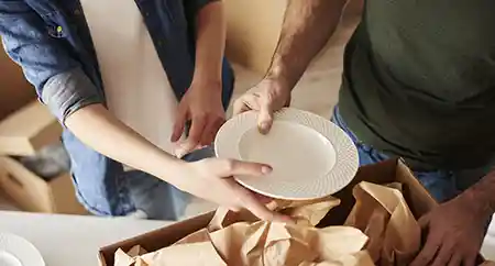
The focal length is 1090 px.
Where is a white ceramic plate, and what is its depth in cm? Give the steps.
Pixel: (290, 154)
Edge pixels: (216, 137), (356, 167)
Apparent span = √((356 - 216)² + (167 - 137)²) = 143 px
Actual span ≈ 25.5 cm
Distance = focal length × actual span / apparent span = 1090 × 25.5 / 143 = 194.4 cm
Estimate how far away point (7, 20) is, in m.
2.047
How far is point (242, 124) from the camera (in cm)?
196.7
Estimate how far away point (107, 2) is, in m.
2.200
